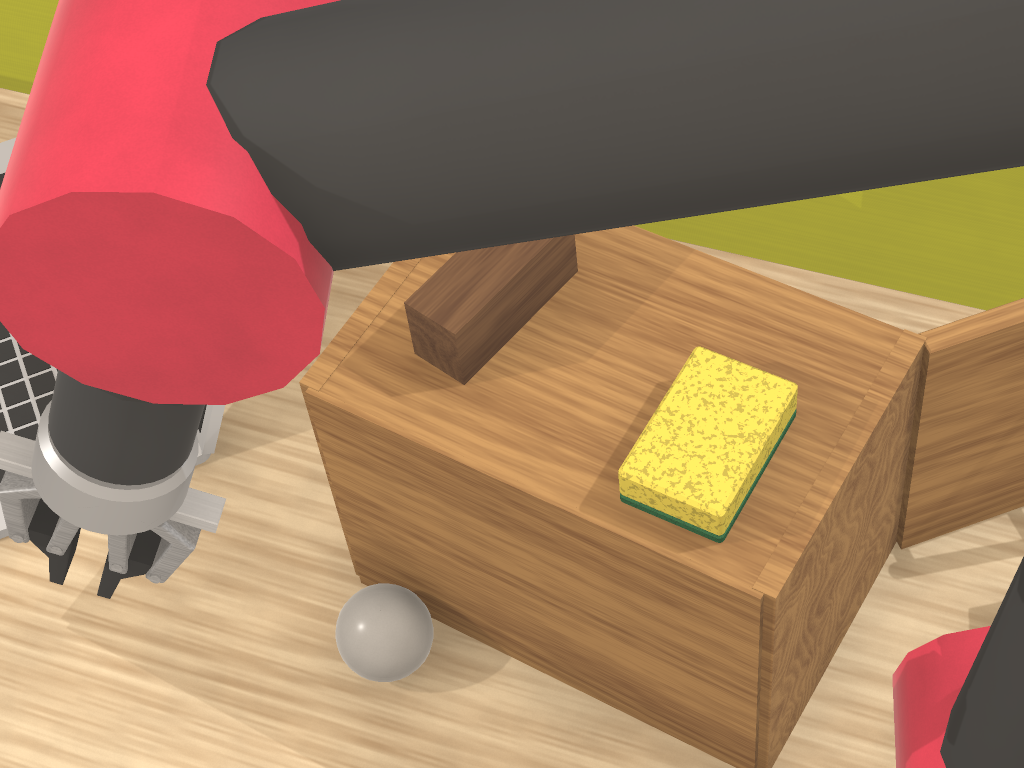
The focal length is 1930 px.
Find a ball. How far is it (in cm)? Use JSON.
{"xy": [384, 632], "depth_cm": 108.7}
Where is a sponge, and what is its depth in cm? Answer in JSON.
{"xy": [708, 444], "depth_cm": 93.7}
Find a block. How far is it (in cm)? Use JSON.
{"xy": [485, 301], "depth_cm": 98.0}
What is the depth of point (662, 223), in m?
1.62
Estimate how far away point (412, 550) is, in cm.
109.1
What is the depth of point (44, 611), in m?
1.18
